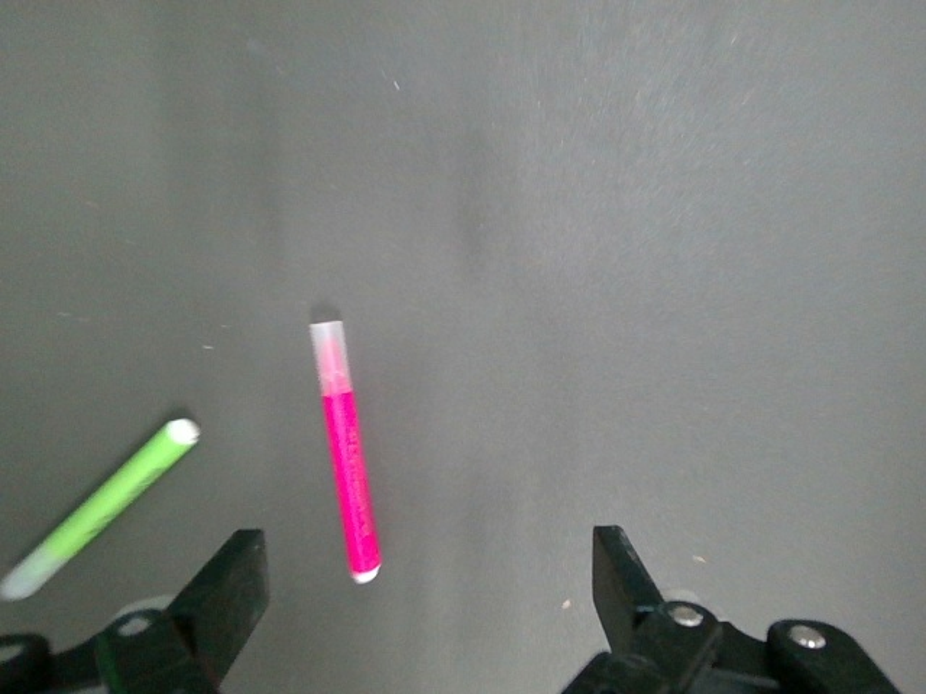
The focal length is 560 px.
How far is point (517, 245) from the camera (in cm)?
27.0
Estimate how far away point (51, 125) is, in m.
0.27
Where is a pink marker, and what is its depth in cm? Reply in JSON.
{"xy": [342, 420], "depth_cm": 27.8}
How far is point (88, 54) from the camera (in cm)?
26.8
